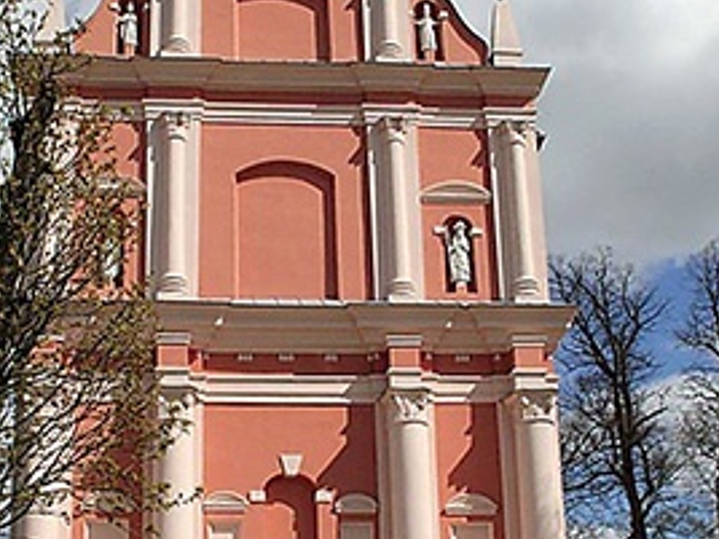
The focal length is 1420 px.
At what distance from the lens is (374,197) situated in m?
24.4

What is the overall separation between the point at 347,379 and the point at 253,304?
2.00 m

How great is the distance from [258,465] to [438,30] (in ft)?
28.5

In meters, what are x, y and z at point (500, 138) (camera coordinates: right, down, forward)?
(2.44, -2.28, 25.23)

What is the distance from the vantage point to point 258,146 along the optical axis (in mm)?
24569

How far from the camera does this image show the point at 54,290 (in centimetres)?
1503

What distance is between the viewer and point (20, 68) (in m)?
15.6

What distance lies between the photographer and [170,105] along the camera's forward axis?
24.3 metres

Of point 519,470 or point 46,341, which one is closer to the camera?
point 46,341

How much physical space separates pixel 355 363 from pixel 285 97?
4.90m

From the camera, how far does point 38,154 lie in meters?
15.6

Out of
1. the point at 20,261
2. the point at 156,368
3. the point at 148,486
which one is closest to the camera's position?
the point at 20,261

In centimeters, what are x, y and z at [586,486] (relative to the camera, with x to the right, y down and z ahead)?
(470, 452, 2958)

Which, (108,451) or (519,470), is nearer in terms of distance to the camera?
(108,451)

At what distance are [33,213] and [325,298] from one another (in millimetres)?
9271

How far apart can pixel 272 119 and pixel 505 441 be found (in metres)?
6.82

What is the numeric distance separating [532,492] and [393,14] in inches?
347

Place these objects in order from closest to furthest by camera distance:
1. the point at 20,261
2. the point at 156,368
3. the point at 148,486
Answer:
the point at 20,261 < the point at 148,486 < the point at 156,368

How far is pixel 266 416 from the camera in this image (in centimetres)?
2299

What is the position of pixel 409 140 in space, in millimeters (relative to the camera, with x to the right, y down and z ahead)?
(840, -2199, 24738)

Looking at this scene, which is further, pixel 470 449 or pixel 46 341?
pixel 470 449

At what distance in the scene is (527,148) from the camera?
25.1 metres

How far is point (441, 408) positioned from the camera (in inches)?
921
